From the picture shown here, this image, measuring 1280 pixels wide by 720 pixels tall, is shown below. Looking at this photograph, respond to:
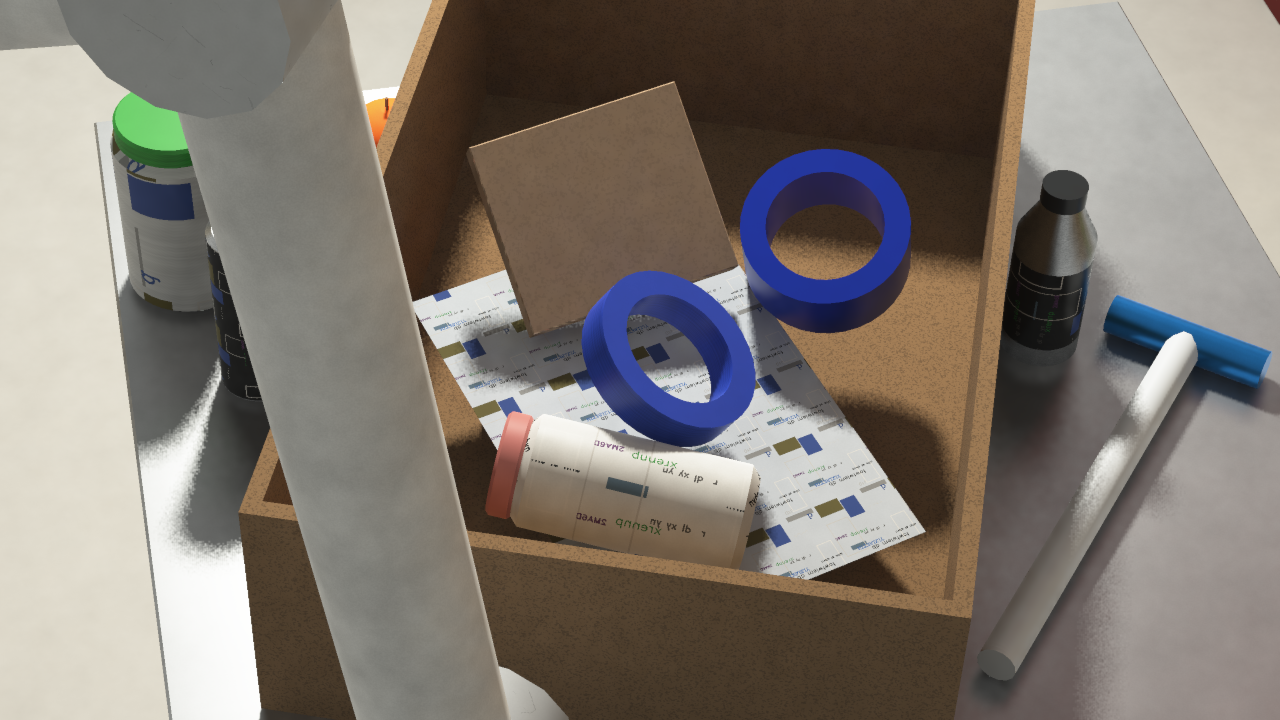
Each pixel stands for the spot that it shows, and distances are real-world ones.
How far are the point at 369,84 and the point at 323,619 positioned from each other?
2.046 m

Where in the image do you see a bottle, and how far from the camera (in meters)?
(1049,273), 1.736 meters

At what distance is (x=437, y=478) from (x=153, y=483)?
0.549m

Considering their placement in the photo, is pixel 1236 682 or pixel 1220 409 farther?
pixel 1220 409

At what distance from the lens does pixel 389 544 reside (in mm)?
1191

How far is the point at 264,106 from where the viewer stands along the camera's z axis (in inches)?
40.58

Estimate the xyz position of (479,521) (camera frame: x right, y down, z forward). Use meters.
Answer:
(-0.101, 0.102, 1.675)

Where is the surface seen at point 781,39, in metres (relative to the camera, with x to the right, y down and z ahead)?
(0.101, -0.229, 1.904)

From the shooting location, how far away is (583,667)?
1.492 m

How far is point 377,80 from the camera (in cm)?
348.2

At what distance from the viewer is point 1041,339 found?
5.830 feet

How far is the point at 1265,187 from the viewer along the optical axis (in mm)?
3373

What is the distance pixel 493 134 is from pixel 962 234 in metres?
0.351

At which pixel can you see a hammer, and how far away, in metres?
(1115, 462), 1.696 metres

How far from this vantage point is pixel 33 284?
318.3 cm

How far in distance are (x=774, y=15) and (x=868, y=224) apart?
16.3cm

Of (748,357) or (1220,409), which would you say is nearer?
(748,357)

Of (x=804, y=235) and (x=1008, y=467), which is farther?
(x=804, y=235)

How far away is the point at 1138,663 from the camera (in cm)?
161.0
